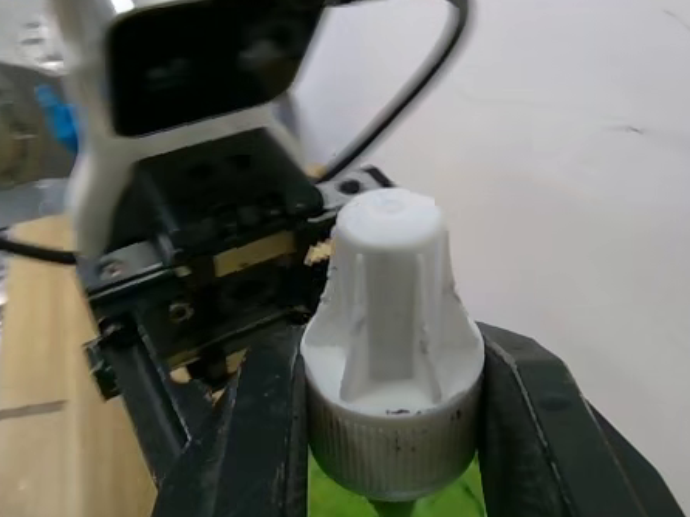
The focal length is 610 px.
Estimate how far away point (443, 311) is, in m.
0.081
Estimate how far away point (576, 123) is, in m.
0.283
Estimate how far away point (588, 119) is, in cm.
27.6
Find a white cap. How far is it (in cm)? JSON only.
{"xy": [392, 345], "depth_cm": 8.0}
